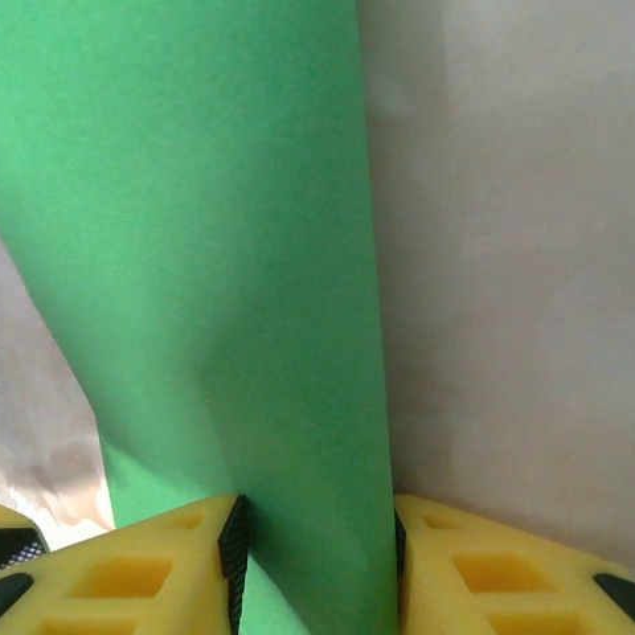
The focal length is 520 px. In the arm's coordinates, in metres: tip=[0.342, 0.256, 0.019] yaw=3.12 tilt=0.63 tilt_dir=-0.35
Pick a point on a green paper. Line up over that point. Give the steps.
Green paper: at (159, 155)
Where the gripper would land: (314, 519)
Gap right in the image ≈ -0.028 m
Gap up in the image ≈ 0.063 m
Image right, in the arm's axes = (cos(yaw), sin(yaw)) = (cos(3.12), sin(3.12)) = (-1.000, 0.022)
Image up, in the arm's axes = (-sin(yaw), cos(yaw)) = (-0.022, -1.000)
Move = gap right * image right + gap up * image up = -0.028 * (-1.000, 0.022) + 0.063 * (-0.022, -1.000) = (0.027, -0.064) m
Target = tip + move = (0.342, 0.256) + (0.027, -0.064) = (0.369, 0.192) m
Length of the move = sqrt(0.027^2 + (-0.064)^2) = 0.069 m
Lined up already (within 0.02 m)? 0.069 >= 0.02, so no
